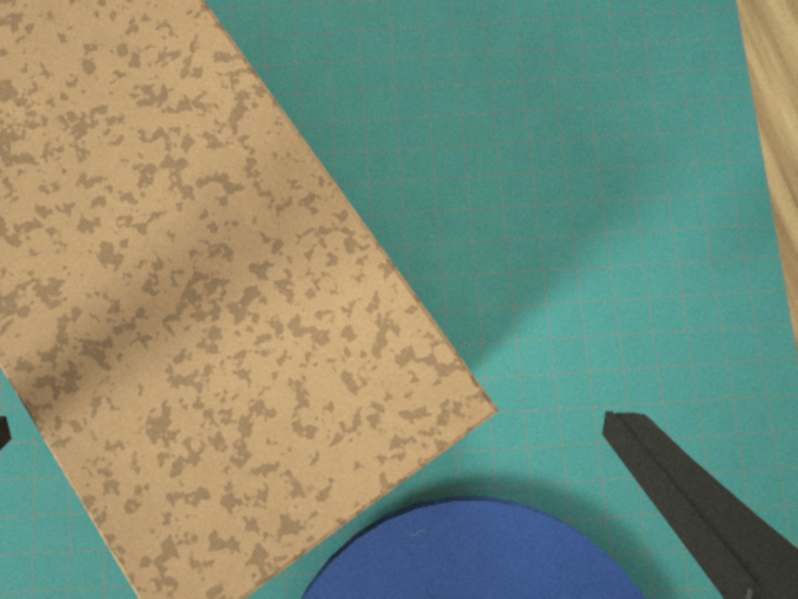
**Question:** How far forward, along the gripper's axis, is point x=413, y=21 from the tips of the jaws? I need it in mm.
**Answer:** 69 millimeters

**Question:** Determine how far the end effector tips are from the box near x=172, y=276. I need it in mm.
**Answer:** 35 millimeters

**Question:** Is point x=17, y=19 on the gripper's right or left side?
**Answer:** Left

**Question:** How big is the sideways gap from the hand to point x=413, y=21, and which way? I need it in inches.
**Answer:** Right by 0.9 inches

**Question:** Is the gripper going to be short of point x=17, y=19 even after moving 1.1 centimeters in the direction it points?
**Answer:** Yes

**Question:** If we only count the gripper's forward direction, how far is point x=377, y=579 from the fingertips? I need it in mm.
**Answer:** 9 millimeters

